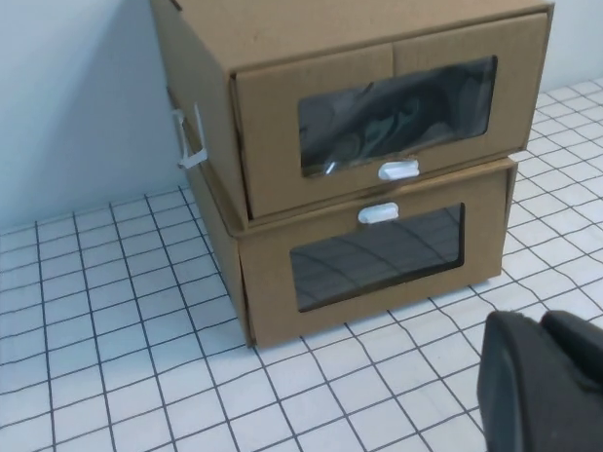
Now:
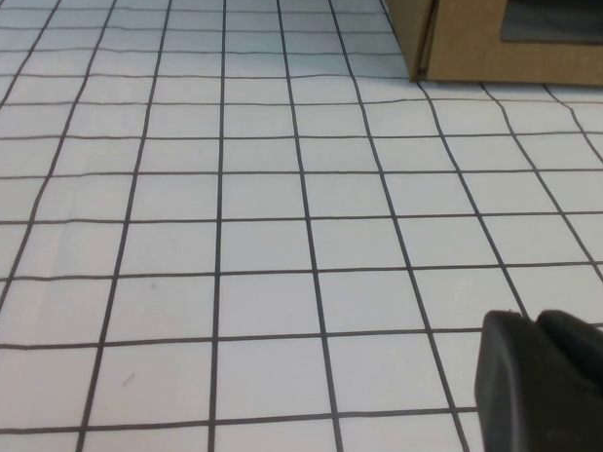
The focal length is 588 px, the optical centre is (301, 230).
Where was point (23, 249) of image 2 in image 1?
out of view
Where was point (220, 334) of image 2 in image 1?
out of view
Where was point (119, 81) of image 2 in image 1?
[22, 427]
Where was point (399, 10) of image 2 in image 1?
[228, 281]
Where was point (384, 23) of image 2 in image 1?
[220, 285]
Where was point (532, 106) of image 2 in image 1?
[337, 347]
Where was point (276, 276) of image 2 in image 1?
out of view
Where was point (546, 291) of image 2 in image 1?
out of view
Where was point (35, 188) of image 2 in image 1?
out of view
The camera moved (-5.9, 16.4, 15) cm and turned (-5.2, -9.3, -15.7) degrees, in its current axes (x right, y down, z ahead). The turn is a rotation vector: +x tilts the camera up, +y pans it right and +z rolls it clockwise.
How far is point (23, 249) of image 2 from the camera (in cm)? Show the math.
Same point in image 1: out of view, so can't triangulate
Estimated depth ~ 28.6 cm
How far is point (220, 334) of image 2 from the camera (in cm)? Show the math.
Same point in image 1: out of view, so can't triangulate
Estimated depth ~ 25.6 cm
